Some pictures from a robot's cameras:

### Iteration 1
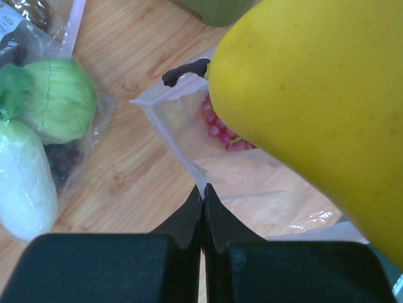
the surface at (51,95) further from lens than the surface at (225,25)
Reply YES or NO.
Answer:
NO.
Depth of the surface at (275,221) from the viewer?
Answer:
The surface at (275,221) is at a depth of 36.3 centimetres.
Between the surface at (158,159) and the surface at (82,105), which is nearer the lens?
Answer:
Weighing the surface at (82,105) against the surface at (158,159) for camera distance, the nearer is the surface at (82,105).

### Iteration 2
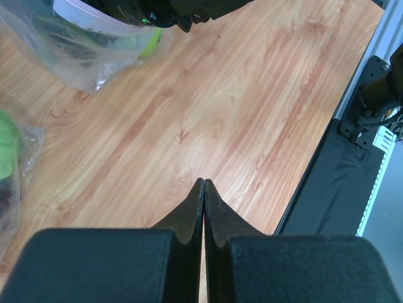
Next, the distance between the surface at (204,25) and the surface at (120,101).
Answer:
The actual distance between the surface at (204,25) and the surface at (120,101) is close to 20.2 centimetres.
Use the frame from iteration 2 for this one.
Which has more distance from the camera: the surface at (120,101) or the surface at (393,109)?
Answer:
Between the surface at (393,109) and the surface at (120,101), the greater distance from the camera belongs to the surface at (393,109).
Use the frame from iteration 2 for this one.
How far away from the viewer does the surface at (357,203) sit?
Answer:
Relative to the camera, the surface at (357,203) sits at a depth of 41.9 centimetres.
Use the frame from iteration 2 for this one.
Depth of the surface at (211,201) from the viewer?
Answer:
The image puts the surface at (211,201) at a depth of 11.0 centimetres.
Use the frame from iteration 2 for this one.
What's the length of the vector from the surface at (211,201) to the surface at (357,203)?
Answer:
The real-world distance between the surface at (211,201) and the surface at (357,203) is approximately 40.9 centimetres.
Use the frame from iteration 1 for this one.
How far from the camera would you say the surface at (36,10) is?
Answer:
The surface at (36,10) lies at roughly 31.9 centimetres from the camera.
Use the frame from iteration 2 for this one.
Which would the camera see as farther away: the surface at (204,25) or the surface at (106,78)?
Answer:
Between the surface at (204,25) and the surface at (106,78), the one lying at greater depth is the surface at (204,25).
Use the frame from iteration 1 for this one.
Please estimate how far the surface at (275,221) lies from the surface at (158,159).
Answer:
As the crow flies, the surface at (275,221) to the surface at (158,159) is 19.6 centimetres.
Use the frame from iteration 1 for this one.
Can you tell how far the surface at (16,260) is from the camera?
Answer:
Relative to the camera, the surface at (16,260) sits at a depth of 30.8 centimetres.
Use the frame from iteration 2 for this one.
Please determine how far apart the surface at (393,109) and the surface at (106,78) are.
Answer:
The distance from the surface at (393,109) to the surface at (106,78) is 49.0 centimetres.
